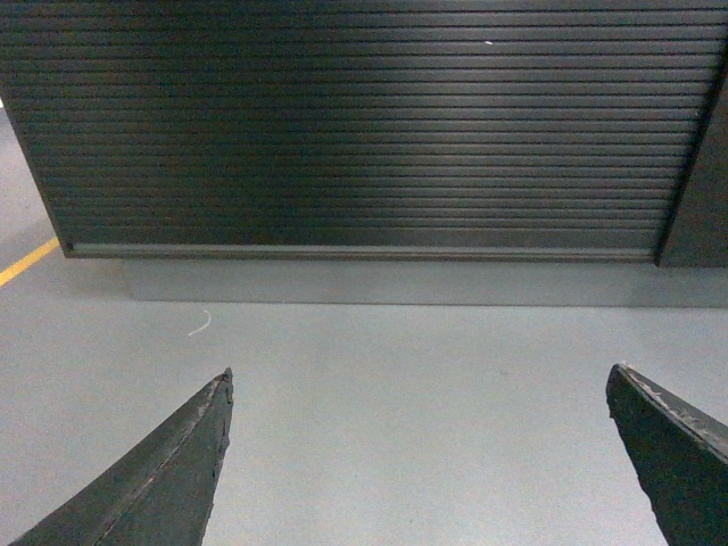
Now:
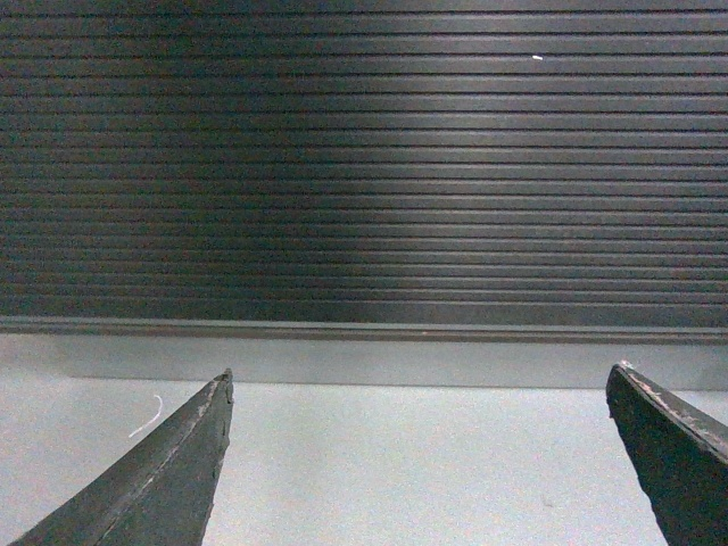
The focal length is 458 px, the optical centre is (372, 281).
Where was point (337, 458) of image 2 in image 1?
[354, 349]
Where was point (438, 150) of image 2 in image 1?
[429, 109]
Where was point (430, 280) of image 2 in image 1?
[424, 209]
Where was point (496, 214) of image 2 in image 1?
[471, 157]
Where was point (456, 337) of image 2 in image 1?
[444, 255]
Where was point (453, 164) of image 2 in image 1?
[439, 119]
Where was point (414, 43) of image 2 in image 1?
[411, 32]
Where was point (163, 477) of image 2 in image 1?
on the gripper
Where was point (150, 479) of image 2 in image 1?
on the gripper
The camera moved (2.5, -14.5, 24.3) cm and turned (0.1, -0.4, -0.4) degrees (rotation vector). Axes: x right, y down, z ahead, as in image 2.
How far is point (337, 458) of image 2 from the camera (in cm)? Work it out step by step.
In image 1: (354, 349)
Lens distortion: small
Without the rotation = (354, 349) rotated by (-0.1, 0.4, 0.4) degrees = (357, 350)
Shift in y = 350 - 458 = -108 px
Pixels from centre = 350 - 281 = 69 px
Depth = (focal length · move down - pixels from centre · move ahead) / shift = (458 · (-14.5) - 69 · 24.3) / (-108) = (-6641 - 1676.7) / (-108) = -8317.7 / (-108) = 77.0 cm
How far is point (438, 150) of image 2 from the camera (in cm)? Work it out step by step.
In image 1: (429, 109)
Lens distortion: small
Without the rotation = (429, 109) rotated by (-0.1, 0.4, 0.4) degrees = (433, 110)
Shift in y = 110 - 150 = -40 px
Pixels from centre = 110 - 281 = -171 px
Depth = (focal length · move down - pixels from centre · move ahead) / shift = (458 · (-14.5) - (-171) · 24.3) / (-40) = (-6641 - (-4155.3)) / (-40) = -2485.7 / (-40) = 62.1 cm
